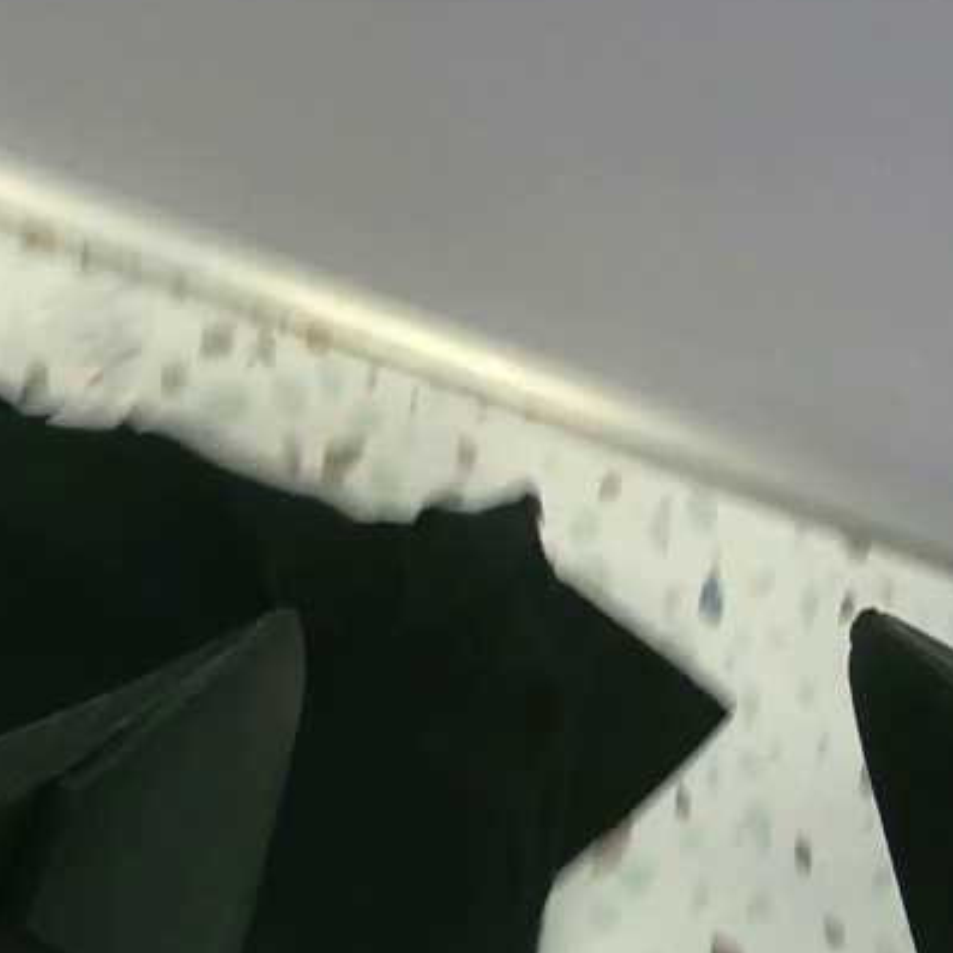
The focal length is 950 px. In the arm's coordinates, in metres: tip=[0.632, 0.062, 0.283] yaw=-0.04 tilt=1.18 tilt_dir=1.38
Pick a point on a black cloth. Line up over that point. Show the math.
Black cloth: pixel (6, 562)
Where the gripper would land: (361, 724)
Offset right in the picture ≈ -0.130 m
Offset up in the picture ≈ 0.053 m
Picture right, in the arm's axes = (cos(yaw), sin(yaw)) = (cos(-0.04), sin(-0.04)) = (0.999, -0.040)
Picture up, in the arm's axes = (-sin(yaw), cos(yaw)) = (0.040, 0.999)
Move = offset right × picture right + offset up × picture up = -0.130 × (0.999, -0.040) + 0.053 × (0.040, 0.999) = (-0.128, 0.058) m
New position = tip + move = (0.632, 0.062) + (-0.128, 0.058) = (0.504, 0.120) m
Length of the move = √((-0.128)² + 0.058²) = 0.141 m
Lined up before moving (within 0.02 m)? 0.141 ≥ 0.02, so no
